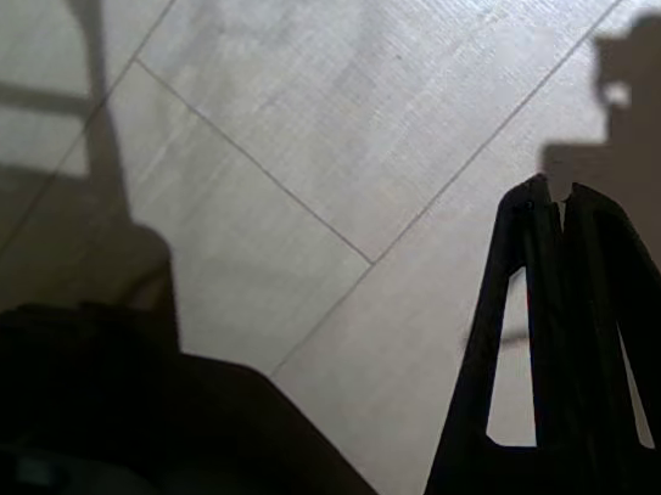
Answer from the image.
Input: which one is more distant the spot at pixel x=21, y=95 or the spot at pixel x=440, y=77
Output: The spot at pixel x=21, y=95.
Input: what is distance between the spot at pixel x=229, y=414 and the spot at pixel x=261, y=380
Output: ~4.0 cm.
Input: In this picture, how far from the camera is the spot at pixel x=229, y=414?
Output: ~59.8 cm.
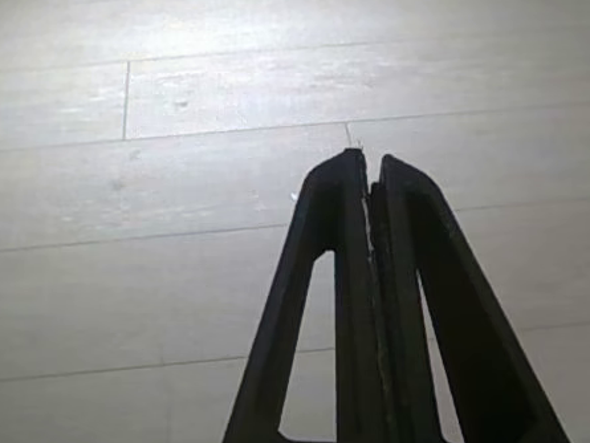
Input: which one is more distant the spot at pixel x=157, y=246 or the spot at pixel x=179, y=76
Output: The spot at pixel x=179, y=76.
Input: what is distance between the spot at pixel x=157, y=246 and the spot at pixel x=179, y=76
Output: ~34.5 cm.
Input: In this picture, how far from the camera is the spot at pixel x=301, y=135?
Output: ~118.5 cm.
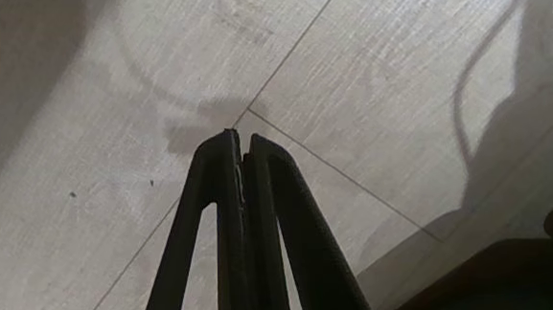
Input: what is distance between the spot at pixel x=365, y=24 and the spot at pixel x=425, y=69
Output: ~5.6 cm.
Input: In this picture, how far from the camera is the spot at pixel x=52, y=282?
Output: ~49.7 cm.
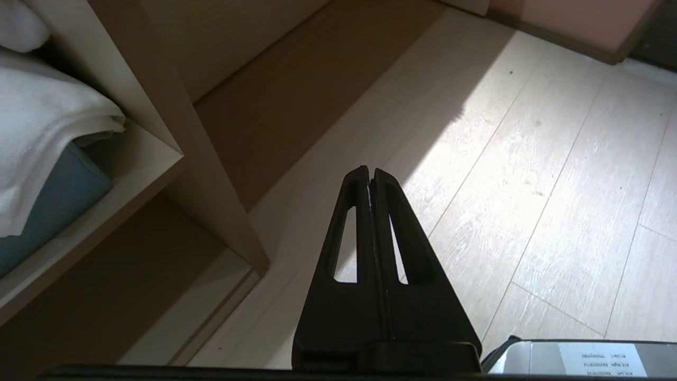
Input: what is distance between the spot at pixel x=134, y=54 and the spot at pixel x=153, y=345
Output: ~54.3 cm.
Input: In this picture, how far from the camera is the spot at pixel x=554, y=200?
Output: ~85.3 cm.
